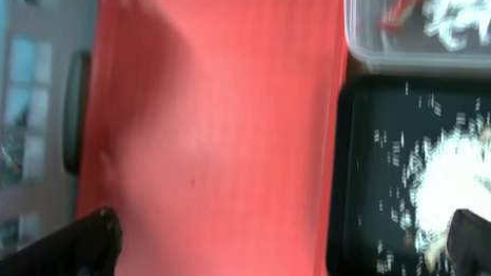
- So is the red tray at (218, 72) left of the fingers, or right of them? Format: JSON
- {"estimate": "left"}
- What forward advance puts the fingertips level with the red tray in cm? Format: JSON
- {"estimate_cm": 27.6}
